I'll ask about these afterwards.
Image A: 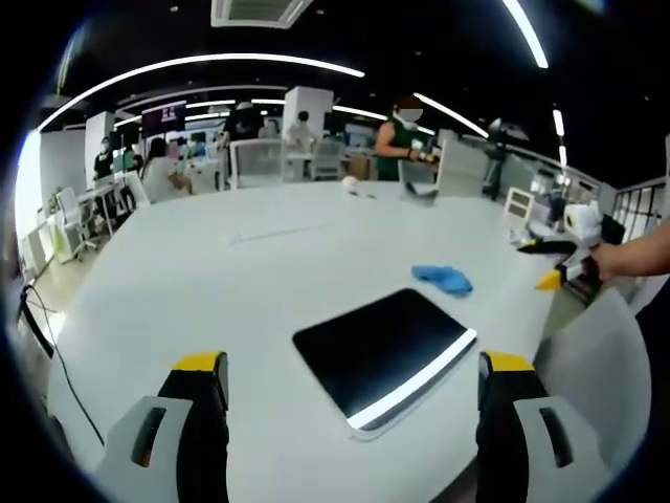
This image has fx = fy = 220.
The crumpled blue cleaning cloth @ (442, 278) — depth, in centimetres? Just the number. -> 40.6
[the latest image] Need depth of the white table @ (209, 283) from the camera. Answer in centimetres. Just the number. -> 33.9
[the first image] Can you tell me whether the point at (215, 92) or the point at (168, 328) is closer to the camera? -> point at (168, 328)
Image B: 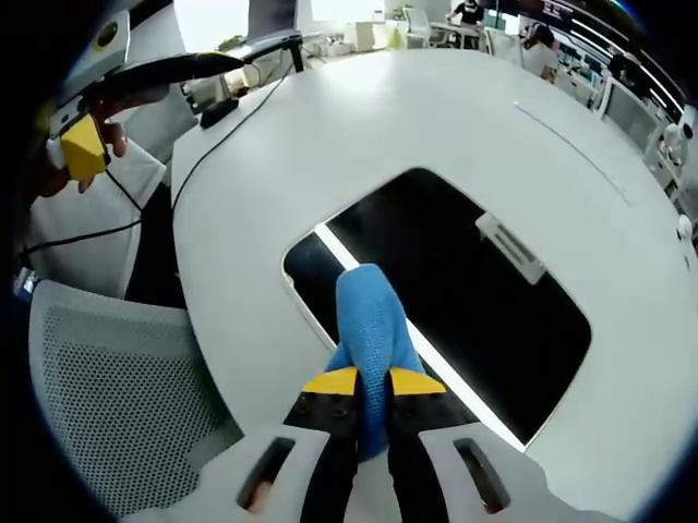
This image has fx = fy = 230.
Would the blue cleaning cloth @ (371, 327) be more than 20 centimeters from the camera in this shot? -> no
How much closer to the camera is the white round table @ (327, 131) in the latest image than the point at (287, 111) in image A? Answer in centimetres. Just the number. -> 412.2
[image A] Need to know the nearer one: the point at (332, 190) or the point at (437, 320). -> point at (437, 320)
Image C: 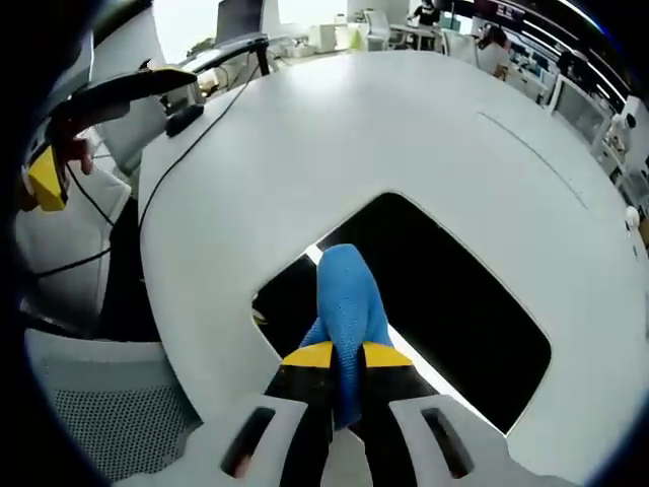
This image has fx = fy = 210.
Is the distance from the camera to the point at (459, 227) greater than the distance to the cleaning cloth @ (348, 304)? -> yes
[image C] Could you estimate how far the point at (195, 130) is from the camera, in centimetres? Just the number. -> 29.5
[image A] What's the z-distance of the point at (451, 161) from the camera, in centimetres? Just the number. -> 117.9
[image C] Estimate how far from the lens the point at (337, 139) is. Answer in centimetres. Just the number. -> 22.9
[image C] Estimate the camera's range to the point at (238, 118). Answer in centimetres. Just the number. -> 28.7
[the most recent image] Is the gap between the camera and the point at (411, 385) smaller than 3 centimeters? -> no
